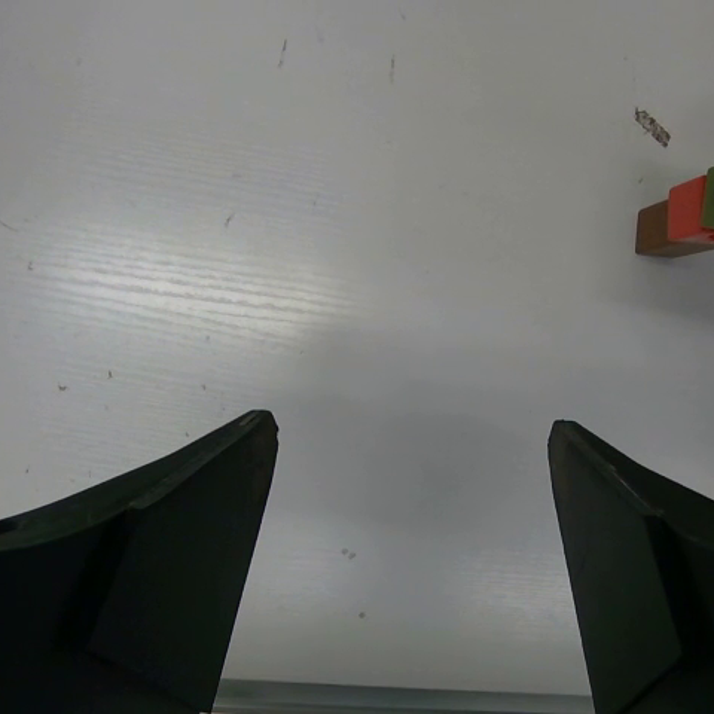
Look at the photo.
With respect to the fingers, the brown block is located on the right.
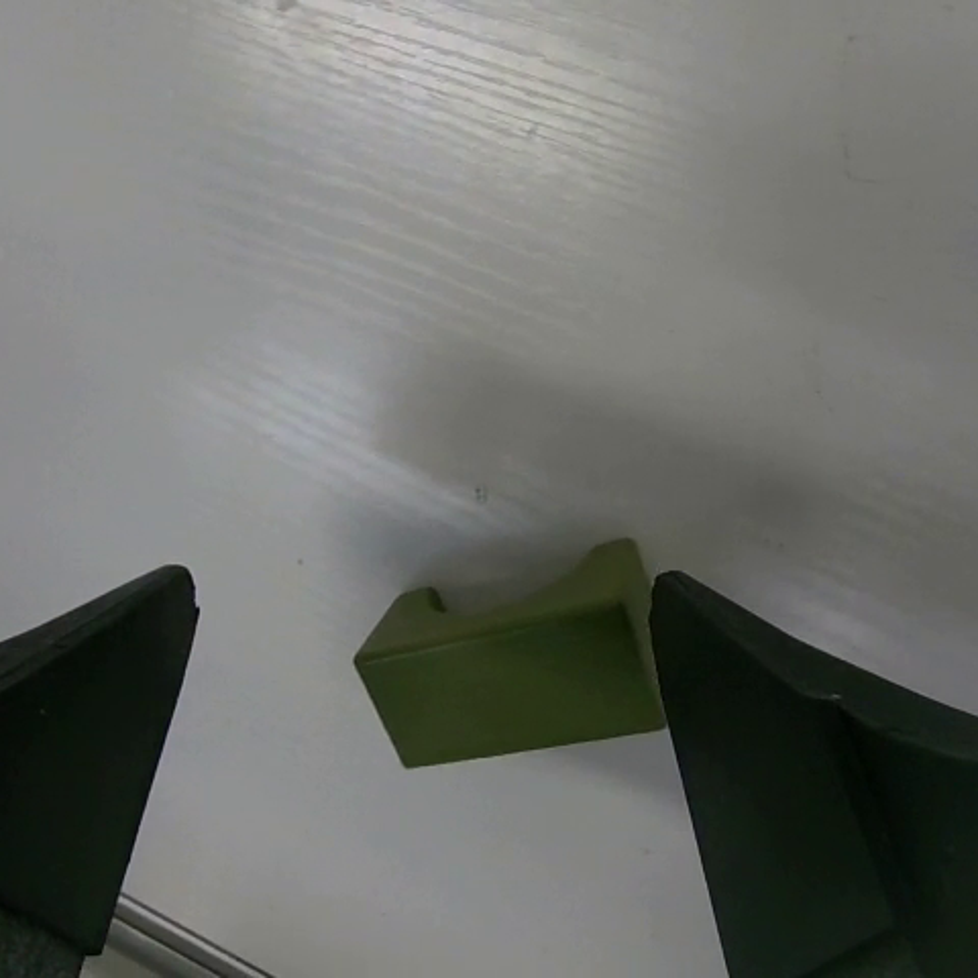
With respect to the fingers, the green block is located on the right.
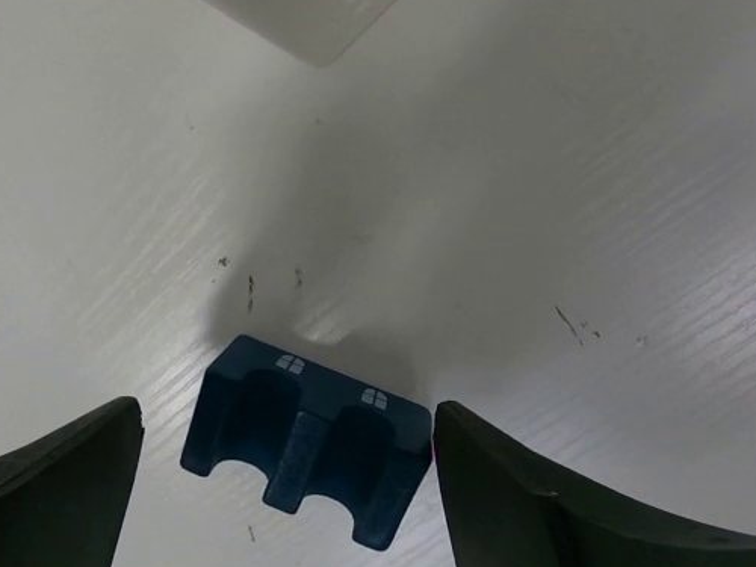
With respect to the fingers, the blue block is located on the right.
